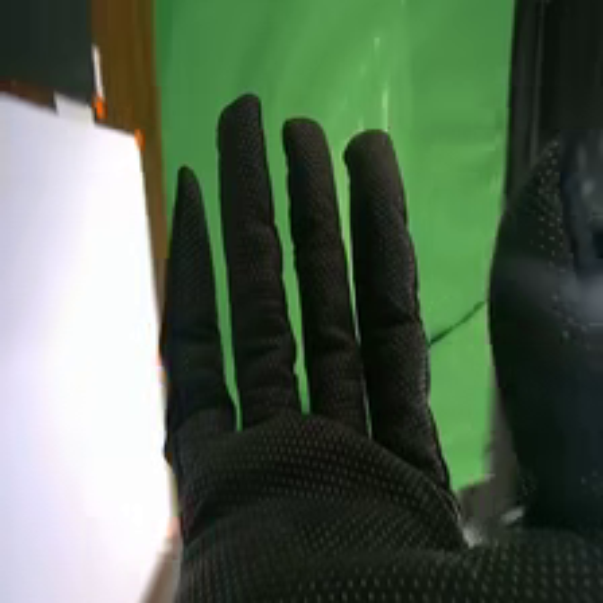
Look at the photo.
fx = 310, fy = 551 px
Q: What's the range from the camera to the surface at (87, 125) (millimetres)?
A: Around 281 millimetres.
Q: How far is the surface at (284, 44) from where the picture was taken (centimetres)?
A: That's 117.5 centimetres.
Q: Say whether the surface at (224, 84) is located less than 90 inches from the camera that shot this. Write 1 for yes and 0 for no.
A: 1
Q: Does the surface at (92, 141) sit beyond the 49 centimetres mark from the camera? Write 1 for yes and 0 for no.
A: 0
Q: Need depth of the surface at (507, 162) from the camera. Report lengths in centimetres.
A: 138.5 centimetres from the camera.
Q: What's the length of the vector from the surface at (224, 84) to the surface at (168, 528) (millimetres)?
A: I'd say 1034 millimetres.
